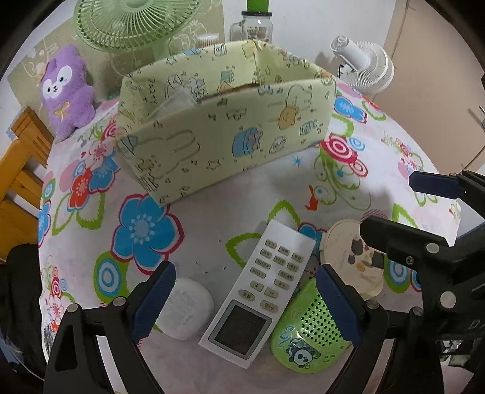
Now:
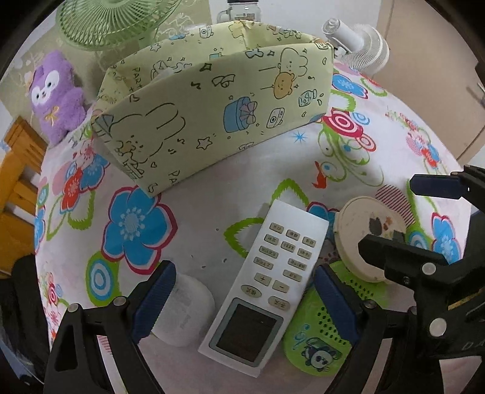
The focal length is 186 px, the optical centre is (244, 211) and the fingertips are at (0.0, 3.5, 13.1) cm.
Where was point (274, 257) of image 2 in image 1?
[267, 268]
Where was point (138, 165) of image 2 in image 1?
[154, 180]
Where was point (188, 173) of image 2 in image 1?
[196, 188]
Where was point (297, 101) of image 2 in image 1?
[298, 130]
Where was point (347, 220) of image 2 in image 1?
[332, 240]
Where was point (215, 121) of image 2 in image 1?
[225, 147]
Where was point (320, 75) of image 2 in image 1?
[322, 107]
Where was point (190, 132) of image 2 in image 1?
[202, 155]
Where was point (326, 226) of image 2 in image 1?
[313, 244]
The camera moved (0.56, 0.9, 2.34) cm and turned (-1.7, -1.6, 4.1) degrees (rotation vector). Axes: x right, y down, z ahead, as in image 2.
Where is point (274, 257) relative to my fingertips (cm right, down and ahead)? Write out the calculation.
In image 1: (267, 268)
Lens distortion: small
With the camera's turn undone = (267, 268) rotated by (1.7, 1.6, -4.1) degrees = (276, 260)
Parallax in y = 260 − 257 = 3 px, too small to triangulate
Depth by eye ≈ 11.6 cm
Right of the camera = (x − centre x) × depth ÷ focal length = (274 − 244) × 11.6 ÷ 186 = 1.9 cm
Down from the camera = (y − centre y) × depth ÷ focal length = (257 − 211) × 11.6 ÷ 186 = 2.9 cm
From the fingertips = (right, down, depth) − fingertips = (1.9, 2.9, 11.6) − (0.0, 3.5, 13.1) = (1.9, -0.6, -1.5) cm
Between the fingers? yes
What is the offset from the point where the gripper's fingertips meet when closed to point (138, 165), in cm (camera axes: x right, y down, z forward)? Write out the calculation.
In image 1: (154, 180)
Lens distortion: too large to triangulate
Depth by eye ≈ 11.8 cm
Right of the camera ≈ -7.8 cm
Down from the camera ≈ -3.4 cm
From the fingertips = (right, down, depth) − fingertips = (-7.8, -3.4, 11.8) − (0.0, 3.5, 13.1) = (-7.8, -6.9, -1.3) cm
Between the fingers? no
